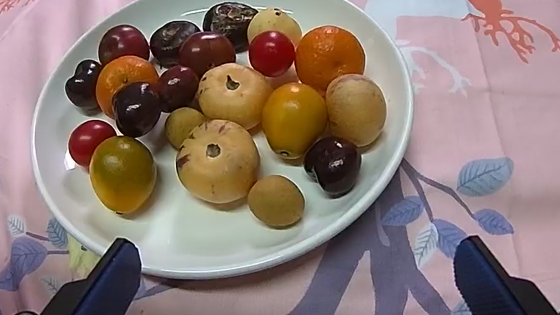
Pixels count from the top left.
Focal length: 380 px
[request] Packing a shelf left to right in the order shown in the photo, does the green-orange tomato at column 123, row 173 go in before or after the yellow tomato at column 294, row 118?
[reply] before
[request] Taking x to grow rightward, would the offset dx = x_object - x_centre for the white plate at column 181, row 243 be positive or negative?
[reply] negative
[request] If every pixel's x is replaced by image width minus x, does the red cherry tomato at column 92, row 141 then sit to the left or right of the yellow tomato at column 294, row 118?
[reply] right
